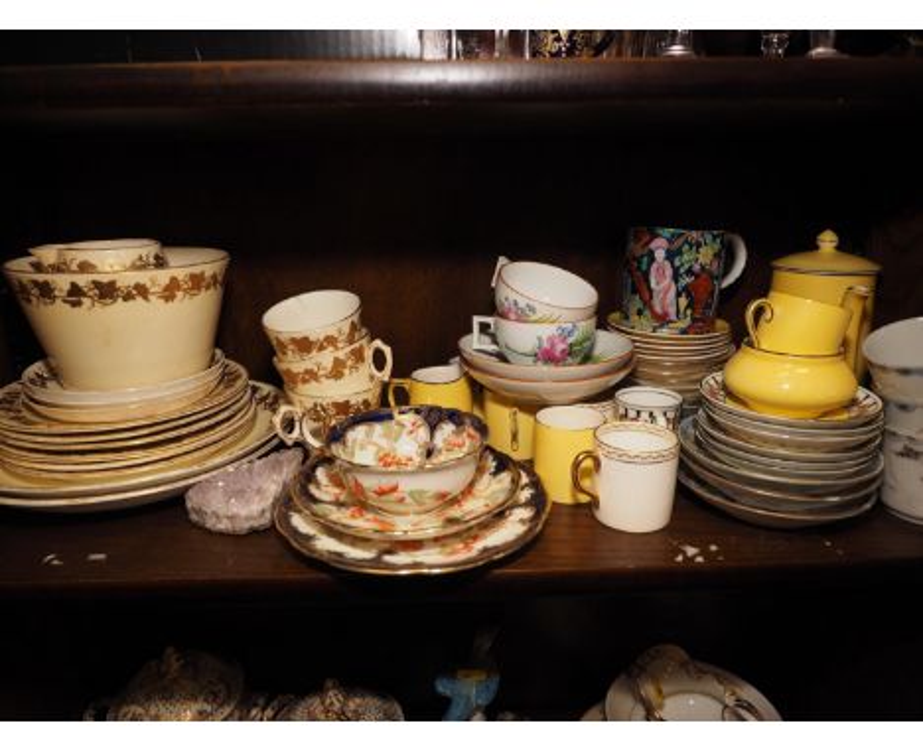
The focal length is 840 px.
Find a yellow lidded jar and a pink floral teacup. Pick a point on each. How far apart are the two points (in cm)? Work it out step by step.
Yellow lidded jar: pixel (833, 288), depth ≈ 61.8 cm
Pink floral teacup: pixel (535, 340), depth ≈ 61.0 cm
Gap in the image plane ≈ 22.3 cm
Depth gap = 61.8 − 61.0 = 0.8 cm
Distance = √(gap in the image plane² + depth gap²) = √(22.3² + 0.8²) = 22.3 cm
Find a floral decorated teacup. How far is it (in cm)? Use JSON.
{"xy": [407, 456], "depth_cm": 59.8}
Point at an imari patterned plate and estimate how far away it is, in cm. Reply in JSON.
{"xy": [421, 550], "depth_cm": 52.2}
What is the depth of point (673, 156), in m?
0.704
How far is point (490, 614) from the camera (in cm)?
80.3
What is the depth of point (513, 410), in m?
0.636
